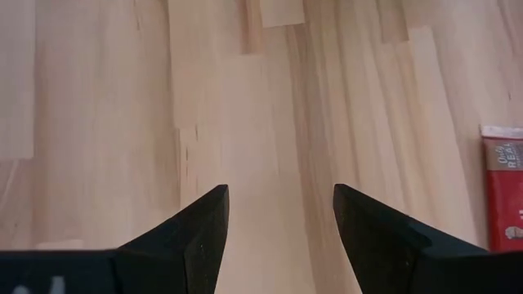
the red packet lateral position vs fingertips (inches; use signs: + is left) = -7.9
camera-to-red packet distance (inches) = 9.0
